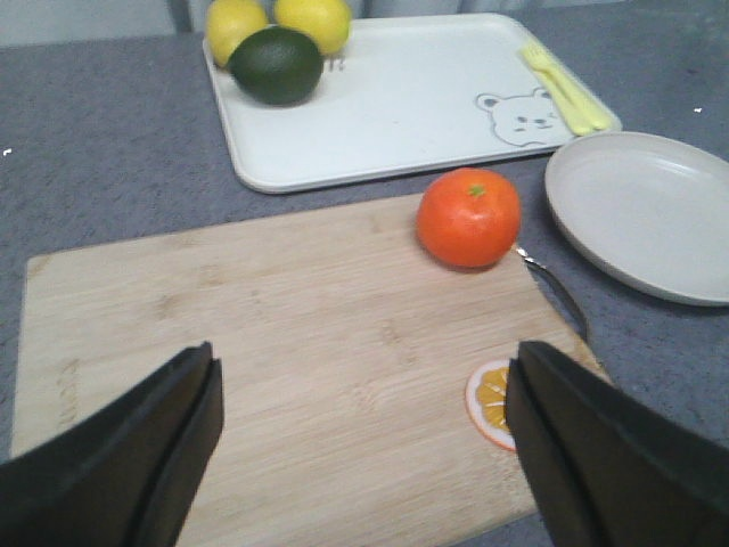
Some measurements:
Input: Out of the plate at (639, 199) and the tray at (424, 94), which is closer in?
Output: the plate
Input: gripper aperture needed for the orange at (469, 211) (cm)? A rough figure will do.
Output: 7 cm
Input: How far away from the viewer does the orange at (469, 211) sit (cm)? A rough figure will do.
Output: 37 cm
